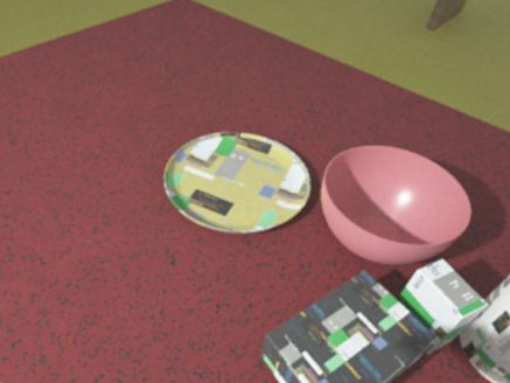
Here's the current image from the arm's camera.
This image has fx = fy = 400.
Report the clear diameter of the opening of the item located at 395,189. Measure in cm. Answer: 13.6 cm
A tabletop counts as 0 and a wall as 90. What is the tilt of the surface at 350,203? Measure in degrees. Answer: 45°
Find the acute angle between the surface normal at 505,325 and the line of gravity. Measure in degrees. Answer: 90°
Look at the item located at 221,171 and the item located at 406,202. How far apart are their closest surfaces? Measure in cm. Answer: 2.7 cm
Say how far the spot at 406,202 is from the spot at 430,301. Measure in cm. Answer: 15.1 cm
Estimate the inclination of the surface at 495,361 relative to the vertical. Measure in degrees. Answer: 0°
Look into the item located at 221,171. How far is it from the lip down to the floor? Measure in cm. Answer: 1.1 cm
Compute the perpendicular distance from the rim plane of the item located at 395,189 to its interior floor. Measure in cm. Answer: 7.1 cm
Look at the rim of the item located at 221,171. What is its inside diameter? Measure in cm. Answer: 17.2 cm
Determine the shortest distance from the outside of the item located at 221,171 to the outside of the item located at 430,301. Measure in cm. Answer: 13.4 cm
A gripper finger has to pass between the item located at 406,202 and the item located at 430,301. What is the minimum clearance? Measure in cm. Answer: 1.2 cm
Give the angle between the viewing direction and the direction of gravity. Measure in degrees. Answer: 46°
